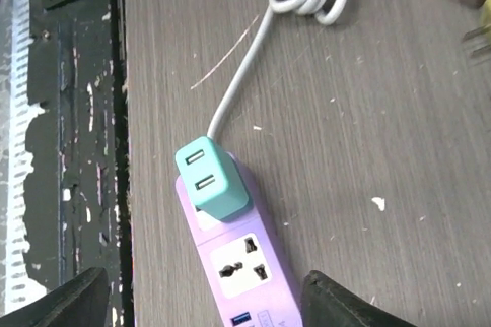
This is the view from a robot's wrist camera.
- If you stood behind the lens, would the white strip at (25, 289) be on your right compared to the teal USB plug?
[A] no
[B] yes
- [A]
- If the teal USB plug were pushed sideways until it fit snugly against the white strip, which way would it travel in the photo, left or right?
[A] right
[B] left
- [B]
- Comparing closeness to the camera, which of these claims is accurate: the teal USB plug is nearer or the white strip is nearer?
[A] the white strip is nearer
[B] the teal USB plug is nearer
- [B]
- Suppose someone insists the white strip is not closer to the camera than the teal USB plug. Are they wrong or right?
[A] right
[B] wrong
- [A]
- Reading the picture upward from its lower edge, which comes last, the teal USB plug or the white strip?
[A] the white strip
[B] the teal USB plug
- [B]
